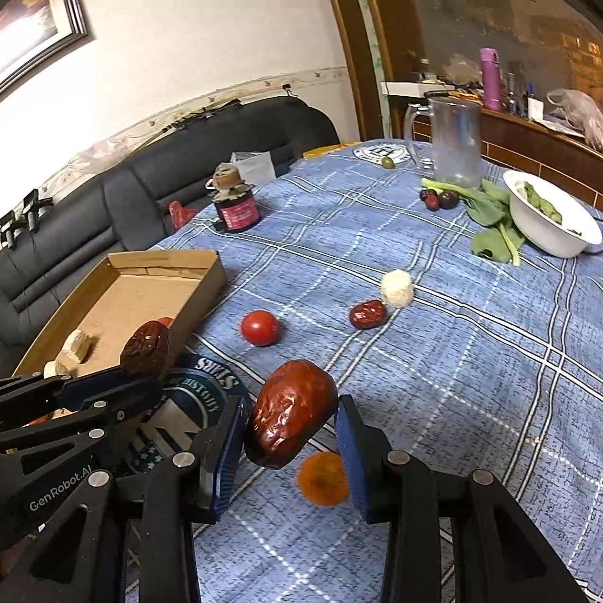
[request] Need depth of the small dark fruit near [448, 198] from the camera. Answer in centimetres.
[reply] Its depth is about 32.7cm.
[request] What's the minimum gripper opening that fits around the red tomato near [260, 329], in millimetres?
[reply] My estimate is 32mm.
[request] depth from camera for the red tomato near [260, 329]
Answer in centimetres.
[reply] The red tomato near [260, 329] sits about 23.4cm away.
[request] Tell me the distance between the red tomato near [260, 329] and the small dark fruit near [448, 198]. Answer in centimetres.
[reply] I get 31.1cm.
